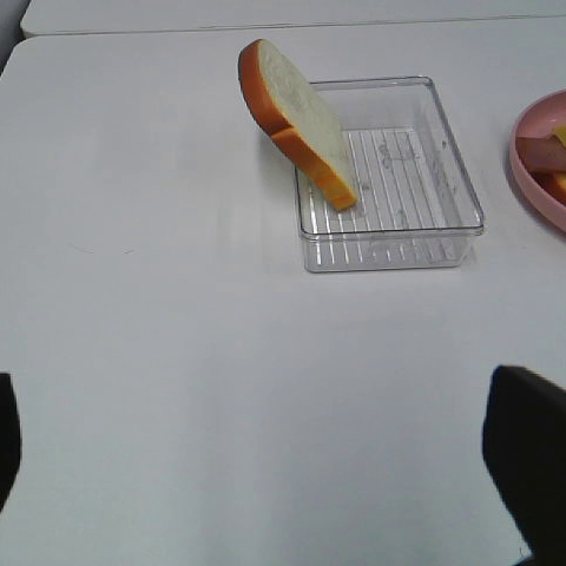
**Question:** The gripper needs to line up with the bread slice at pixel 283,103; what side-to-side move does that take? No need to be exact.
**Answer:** Roughly 3 centimetres to the right for the bread slice at pixel 283,103.

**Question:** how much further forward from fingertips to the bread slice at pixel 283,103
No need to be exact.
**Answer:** Around 35 centimetres forward.

